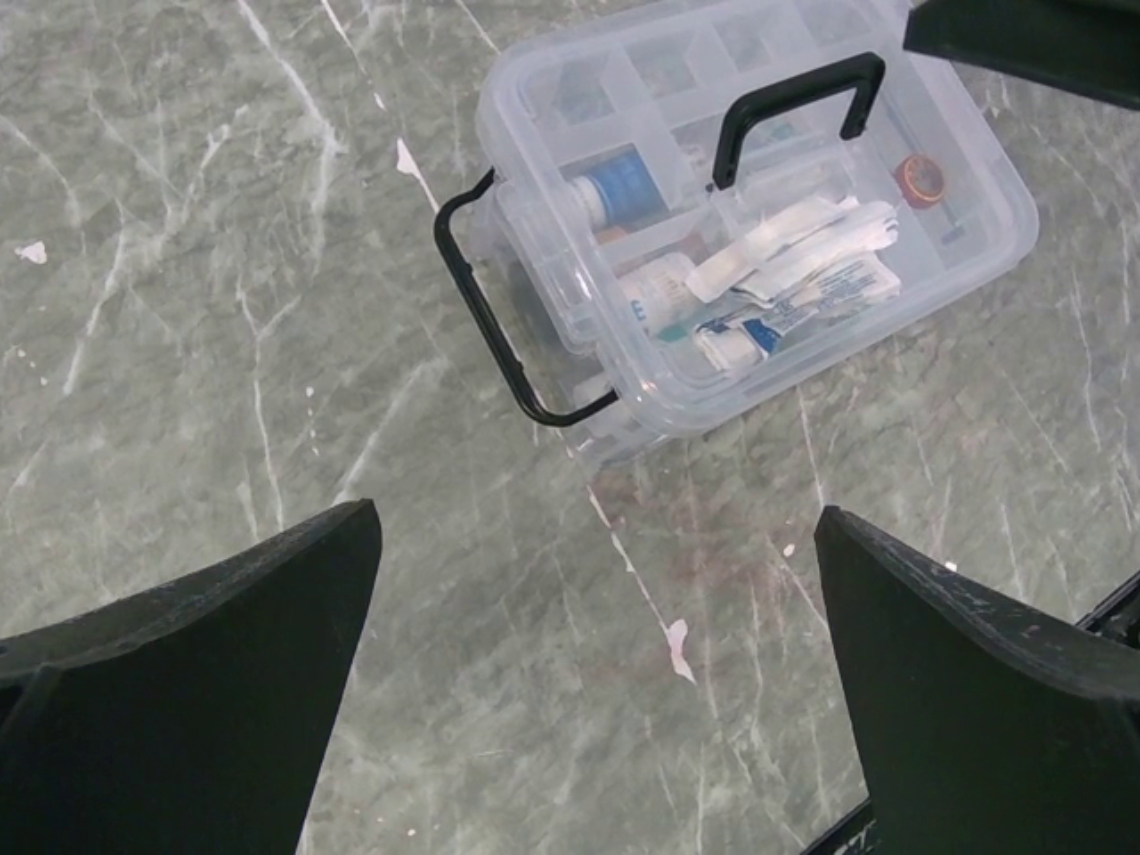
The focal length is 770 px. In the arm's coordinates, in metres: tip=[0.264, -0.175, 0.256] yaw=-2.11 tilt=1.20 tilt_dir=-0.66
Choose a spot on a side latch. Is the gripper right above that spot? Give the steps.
Side latch: at (480, 303)
Where the gripper would land: (467, 604)
Error right in the picture ≈ -0.012 m
Error up in the picture ≈ 0.117 m
Picture right, in the arm's axes = (cos(yaw), sin(yaw)) = (cos(-2.11), sin(-2.11)) = (-0.513, -0.858)
Picture up, in the arm's axes = (-sin(yaw), cos(yaw)) = (0.858, -0.513)
Move = error right · picture right + error up · picture up = -0.012 · (-0.513, -0.858) + 0.117 · (0.858, -0.513) = (0.107, -0.050) m
New position = tip + move = (0.264, -0.175) + (0.107, -0.050) = (0.371, -0.225) m
Distance to move = √(0.107² + (-0.050)²) = 0.118 m
Lined up (within 0.02 m)? 0.118 ≥ 0.02, so no
